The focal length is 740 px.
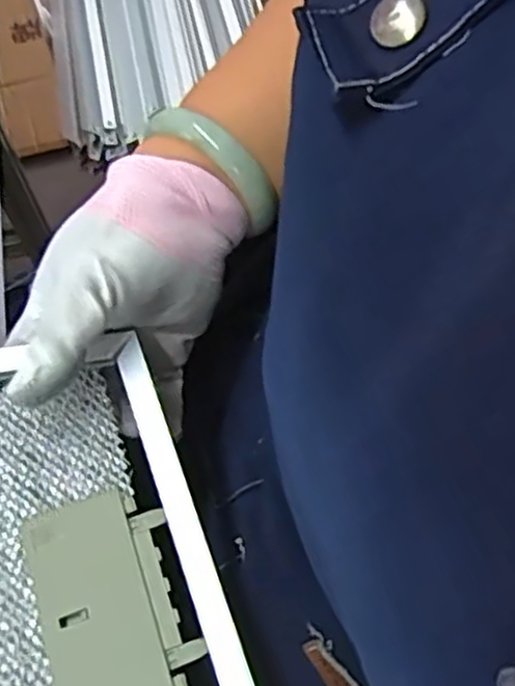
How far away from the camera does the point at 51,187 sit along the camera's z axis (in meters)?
1.27

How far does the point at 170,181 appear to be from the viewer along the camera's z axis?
0.32 metres

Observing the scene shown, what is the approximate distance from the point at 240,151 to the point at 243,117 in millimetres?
15

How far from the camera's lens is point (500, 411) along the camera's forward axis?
14.9 centimetres

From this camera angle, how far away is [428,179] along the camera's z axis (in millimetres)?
169

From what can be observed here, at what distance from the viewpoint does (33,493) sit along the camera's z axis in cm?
31.1

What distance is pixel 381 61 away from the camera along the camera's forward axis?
0.18 meters

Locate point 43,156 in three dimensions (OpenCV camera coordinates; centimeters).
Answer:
(-36.7, -32.4, 128.9)

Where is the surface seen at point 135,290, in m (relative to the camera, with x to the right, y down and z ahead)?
(-0.050, -0.022, 0.308)

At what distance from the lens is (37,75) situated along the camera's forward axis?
1370mm

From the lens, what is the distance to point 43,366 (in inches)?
11.55

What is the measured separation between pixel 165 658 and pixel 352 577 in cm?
11.4

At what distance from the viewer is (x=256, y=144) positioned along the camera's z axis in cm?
33.4

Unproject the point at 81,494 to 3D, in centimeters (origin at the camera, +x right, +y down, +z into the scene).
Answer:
(-7.2, 6.2, 30.9)

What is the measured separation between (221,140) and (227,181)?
0.02 meters
